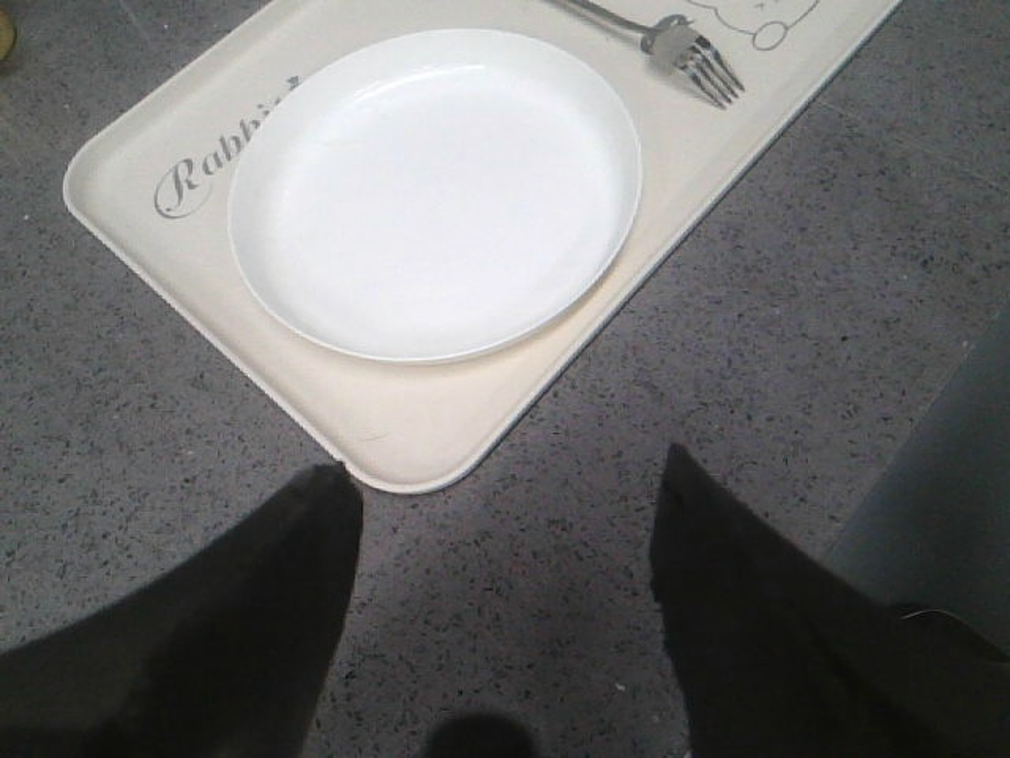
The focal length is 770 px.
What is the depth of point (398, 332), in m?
0.327
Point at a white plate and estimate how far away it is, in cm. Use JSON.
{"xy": [439, 190], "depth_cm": 36.2}
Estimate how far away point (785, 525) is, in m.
0.276
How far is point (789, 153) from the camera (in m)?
0.352
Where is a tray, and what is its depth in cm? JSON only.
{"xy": [145, 185], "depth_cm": 38.9}
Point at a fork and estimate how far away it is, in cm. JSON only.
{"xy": [674, 46], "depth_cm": 38.0}
